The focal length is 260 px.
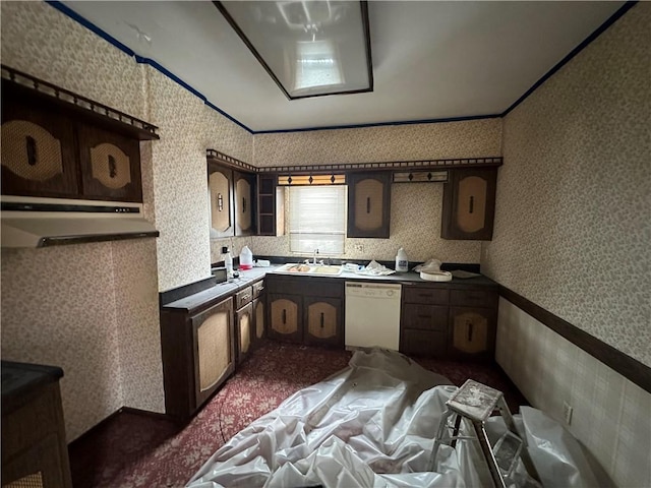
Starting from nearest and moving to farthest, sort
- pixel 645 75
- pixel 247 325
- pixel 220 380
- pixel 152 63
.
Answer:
1. pixel 645 75
2. pixel 152 63
3. pixel 220 380
4. pixel 247 325

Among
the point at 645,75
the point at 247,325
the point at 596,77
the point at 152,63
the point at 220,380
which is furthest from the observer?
the point at 247,325

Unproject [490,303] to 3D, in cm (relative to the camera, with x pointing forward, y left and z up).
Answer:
(251, -160, -58)

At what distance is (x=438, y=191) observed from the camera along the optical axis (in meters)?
2.98

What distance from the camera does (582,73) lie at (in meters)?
1.51

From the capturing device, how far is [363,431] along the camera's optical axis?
5.48ft

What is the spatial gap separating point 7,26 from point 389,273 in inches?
118

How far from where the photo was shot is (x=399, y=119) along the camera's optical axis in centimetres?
285

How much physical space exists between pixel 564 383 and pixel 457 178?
1.90 metres

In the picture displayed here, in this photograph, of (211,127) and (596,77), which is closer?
(596,77)

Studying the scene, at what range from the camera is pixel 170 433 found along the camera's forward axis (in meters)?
1.72

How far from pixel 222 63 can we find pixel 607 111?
226 centimetres

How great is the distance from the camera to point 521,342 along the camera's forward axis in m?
2.09

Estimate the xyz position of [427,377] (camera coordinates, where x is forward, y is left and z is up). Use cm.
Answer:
(223, -88, -115)

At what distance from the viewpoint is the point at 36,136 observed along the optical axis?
1191 millimetres

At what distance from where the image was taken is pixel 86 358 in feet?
5.26

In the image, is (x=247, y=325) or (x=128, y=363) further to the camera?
(x=247, y=325)

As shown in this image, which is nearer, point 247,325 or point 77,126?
point 77,126

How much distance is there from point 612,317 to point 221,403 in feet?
8.16

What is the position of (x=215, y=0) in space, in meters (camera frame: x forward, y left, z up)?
(1.14, 0.48, 1.07)

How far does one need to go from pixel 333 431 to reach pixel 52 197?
2.02m

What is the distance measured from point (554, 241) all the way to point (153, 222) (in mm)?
2660

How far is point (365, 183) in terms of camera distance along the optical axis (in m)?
2.95
